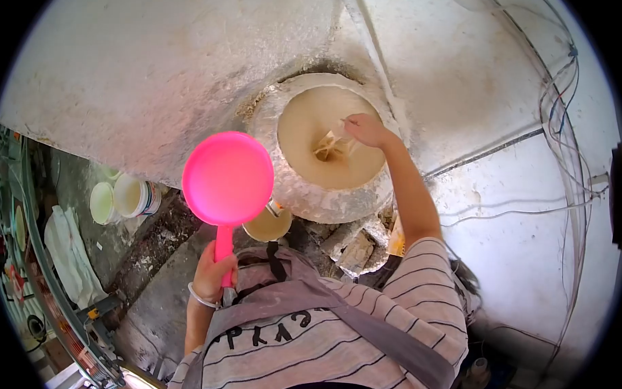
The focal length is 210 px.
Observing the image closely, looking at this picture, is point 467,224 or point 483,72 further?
point 467,224

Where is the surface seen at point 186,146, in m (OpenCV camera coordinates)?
(-0.354, -0.137, 0.513)

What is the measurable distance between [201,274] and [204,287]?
24mm

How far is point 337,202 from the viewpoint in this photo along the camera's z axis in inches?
23.07

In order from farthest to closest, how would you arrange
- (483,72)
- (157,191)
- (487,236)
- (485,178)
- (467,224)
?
(157,191) → (467,224) → (487,236) → (485,178) → (483,72)

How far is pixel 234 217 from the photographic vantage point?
36.8cm

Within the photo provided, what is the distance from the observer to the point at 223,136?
370 millimetres

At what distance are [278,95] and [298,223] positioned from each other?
0.903 m

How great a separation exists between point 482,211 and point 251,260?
84.2cm

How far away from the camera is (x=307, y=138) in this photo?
748 mm

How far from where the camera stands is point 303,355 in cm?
17.4

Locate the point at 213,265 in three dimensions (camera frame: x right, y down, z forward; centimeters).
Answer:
(-16.3, 11.8, 31.1)

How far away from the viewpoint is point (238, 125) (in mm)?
684

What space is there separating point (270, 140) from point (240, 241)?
904mm

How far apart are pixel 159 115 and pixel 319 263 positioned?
1.251m

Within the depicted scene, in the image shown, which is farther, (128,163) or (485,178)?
(485,178)

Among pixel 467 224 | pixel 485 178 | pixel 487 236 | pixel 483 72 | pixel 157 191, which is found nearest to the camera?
pixel 483 72

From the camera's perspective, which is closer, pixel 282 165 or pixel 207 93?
pixel 207 93

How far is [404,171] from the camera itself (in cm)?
34.5

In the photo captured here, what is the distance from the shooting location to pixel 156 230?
1.223 metres

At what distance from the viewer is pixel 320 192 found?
0.572 meters

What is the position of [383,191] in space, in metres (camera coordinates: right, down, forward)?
(0.225, -0.010, 0.628)

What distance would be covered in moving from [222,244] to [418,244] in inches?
13.48
